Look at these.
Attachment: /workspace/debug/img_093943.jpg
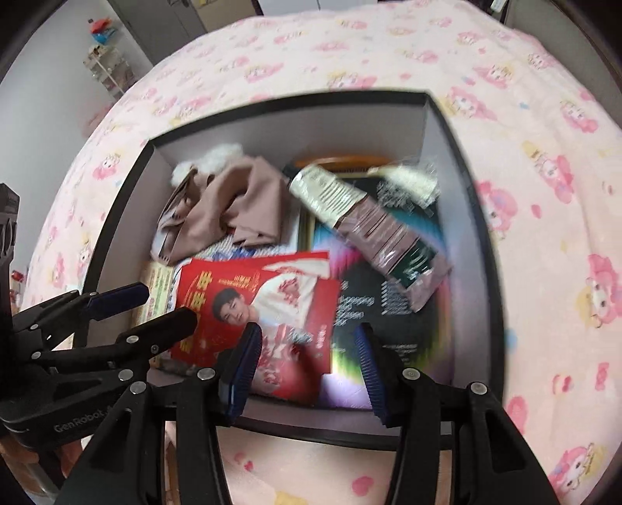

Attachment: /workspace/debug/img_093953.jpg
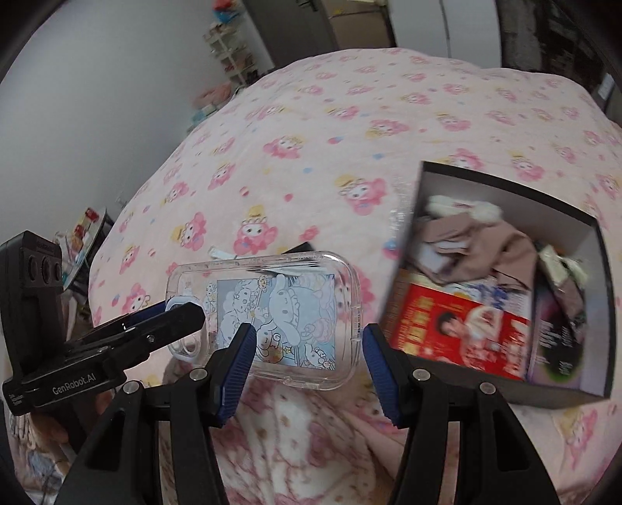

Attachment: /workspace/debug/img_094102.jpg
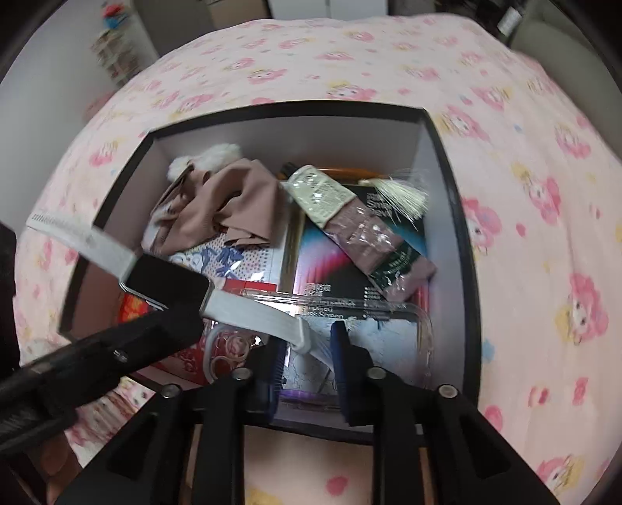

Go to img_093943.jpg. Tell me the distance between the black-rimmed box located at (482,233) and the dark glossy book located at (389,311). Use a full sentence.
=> As the crow flies, the black-rimmed box located at (482,233) to the dark glossy book located at (389,311) is 7.8cm.
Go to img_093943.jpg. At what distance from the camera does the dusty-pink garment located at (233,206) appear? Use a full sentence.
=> Relative to the camera, the dusty-pink garment located at (233,206) sits at a depth of 18.7cm.
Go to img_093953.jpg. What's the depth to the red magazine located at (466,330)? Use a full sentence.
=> The picture puts the red magazine located at (466,330) at a depth of 20.1cm.
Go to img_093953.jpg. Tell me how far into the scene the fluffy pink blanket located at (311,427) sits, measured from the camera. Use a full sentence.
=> Measured from the camera, the fluffy pink blanket located at (311,427) is 17.1cm away.
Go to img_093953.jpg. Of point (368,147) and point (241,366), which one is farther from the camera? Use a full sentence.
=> Measured from the camera, the farther of point (241,366) and point (368,147) is point (368,147).
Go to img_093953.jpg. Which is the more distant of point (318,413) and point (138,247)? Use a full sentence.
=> Between point (318,413) and point (138,247), the one lying at greater depth is point (138,247).
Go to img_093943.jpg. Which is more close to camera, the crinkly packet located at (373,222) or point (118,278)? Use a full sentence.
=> Of point (118,278) and the crinkly packet located at (373,222), the one nearer the lens is the crinkly packet located at (373,222).
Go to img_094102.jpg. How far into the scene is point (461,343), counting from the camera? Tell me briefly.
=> Point (461,343) appears at a camera distance of 9.9cm.
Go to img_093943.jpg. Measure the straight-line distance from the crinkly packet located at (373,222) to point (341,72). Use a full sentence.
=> Measured in 3D, the distance from the crinkly packet located at (373,222) to point (341,72) is 33.8cm.
